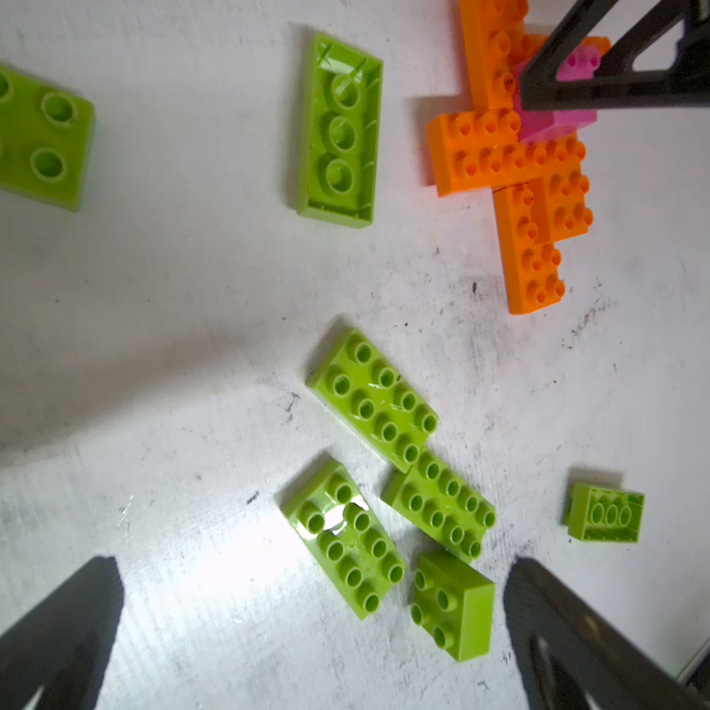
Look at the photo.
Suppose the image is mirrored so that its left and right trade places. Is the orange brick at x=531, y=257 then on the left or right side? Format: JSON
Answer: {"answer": "left"}
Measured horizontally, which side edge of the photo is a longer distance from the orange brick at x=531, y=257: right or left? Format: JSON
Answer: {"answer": "left"}
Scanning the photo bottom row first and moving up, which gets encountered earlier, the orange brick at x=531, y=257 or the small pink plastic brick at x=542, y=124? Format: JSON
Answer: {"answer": "the orange brick"}
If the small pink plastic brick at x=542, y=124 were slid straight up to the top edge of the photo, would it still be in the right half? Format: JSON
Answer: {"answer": "yes"}
